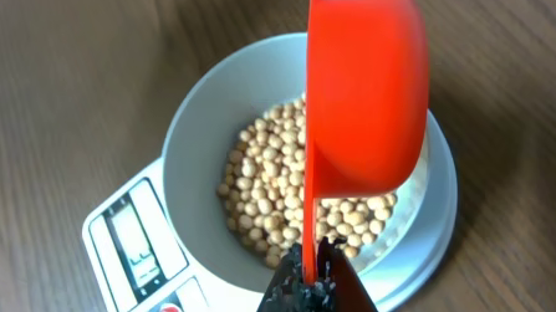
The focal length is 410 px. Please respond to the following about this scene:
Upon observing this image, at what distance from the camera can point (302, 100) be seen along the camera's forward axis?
22.0 centimetres

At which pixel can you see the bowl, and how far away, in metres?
(200, 137), 0.207 metres

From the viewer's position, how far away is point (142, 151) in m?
0.301

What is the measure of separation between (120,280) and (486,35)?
0.279 meters

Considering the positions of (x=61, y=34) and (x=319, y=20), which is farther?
(x=61, y=34)

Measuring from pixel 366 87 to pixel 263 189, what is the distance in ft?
0.411

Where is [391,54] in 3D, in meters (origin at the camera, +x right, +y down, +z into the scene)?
(0.027, -0.024, 0.092)

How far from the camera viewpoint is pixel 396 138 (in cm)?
9.4

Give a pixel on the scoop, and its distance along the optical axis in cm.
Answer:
(367,81), 9.1 cm

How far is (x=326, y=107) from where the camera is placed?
0.092m

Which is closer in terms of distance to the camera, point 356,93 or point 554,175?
point 356,93

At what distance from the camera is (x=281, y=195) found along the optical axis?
0.207 meters

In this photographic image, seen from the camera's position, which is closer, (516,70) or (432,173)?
(432,173)

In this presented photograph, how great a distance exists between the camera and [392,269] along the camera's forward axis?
0.189 m

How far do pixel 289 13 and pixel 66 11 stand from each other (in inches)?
8.69

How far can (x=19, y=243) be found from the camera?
1.007 ft

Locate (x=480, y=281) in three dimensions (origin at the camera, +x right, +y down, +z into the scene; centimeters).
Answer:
(10.7, 6.6, 20.9)

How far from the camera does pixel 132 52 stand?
0.339 metres
